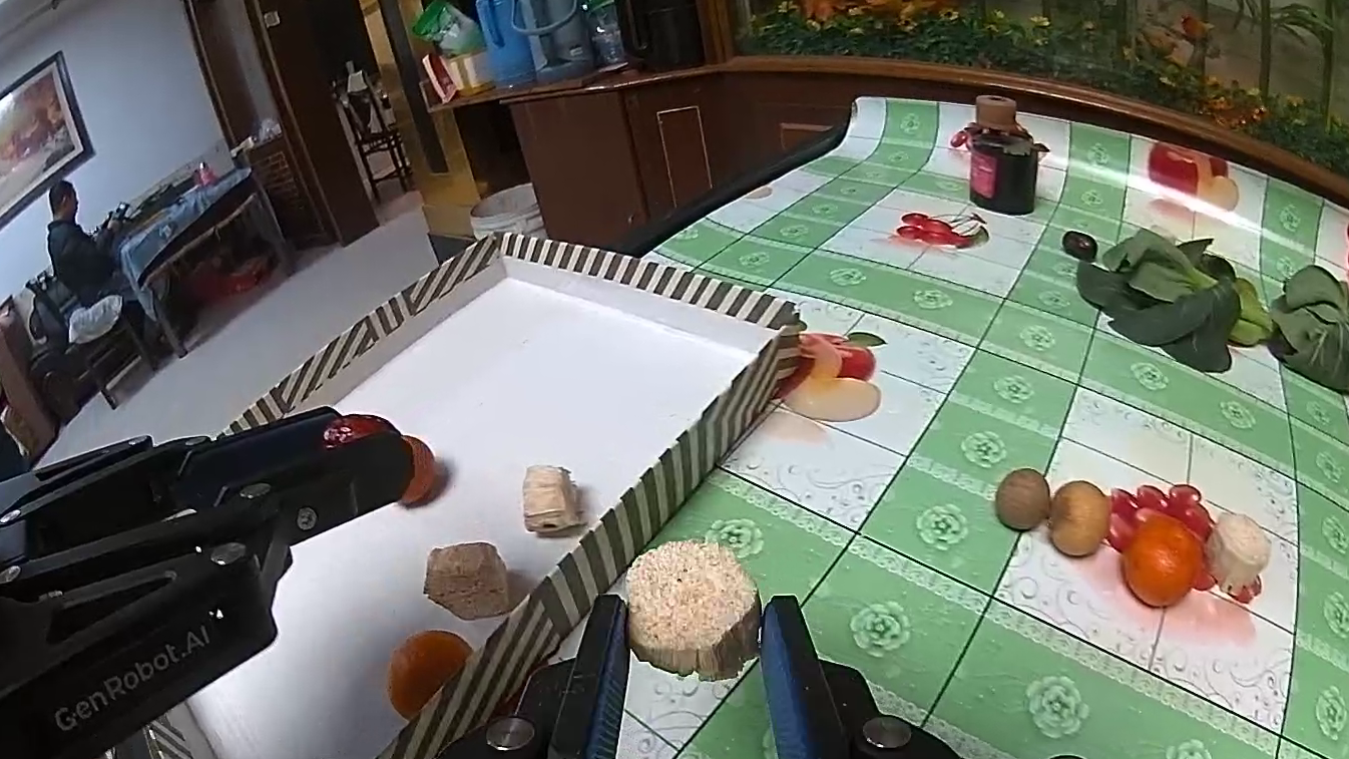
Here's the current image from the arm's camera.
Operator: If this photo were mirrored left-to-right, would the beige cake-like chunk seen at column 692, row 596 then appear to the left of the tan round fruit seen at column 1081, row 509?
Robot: No.
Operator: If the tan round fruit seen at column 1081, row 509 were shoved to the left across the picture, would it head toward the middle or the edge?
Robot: The middle.
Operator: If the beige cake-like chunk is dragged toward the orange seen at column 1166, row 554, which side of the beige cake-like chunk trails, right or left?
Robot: Left.
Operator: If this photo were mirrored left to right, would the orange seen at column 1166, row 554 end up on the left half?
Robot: Yes.
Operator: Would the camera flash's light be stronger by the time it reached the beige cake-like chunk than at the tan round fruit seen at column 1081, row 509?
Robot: Yes.
